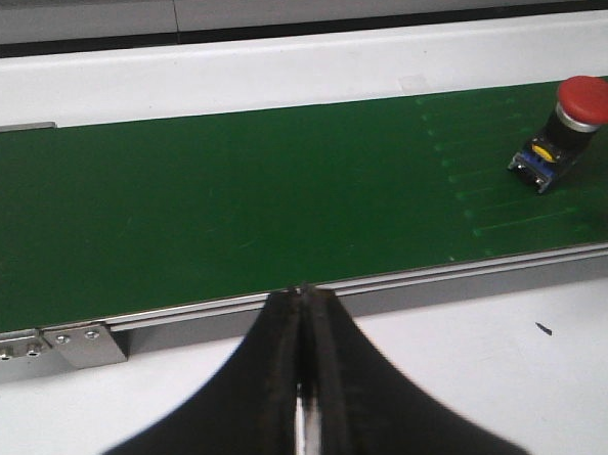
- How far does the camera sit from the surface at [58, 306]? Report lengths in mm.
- 288 millimeters.
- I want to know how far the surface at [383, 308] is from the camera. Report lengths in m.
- 0.380 meters.
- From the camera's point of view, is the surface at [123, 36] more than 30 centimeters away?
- Yes.
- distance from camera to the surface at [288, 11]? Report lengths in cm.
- 51.3 centimeters.
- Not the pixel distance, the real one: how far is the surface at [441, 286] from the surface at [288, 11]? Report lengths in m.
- 0.320 meters.
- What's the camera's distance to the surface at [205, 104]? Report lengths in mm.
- 467 millimeters.
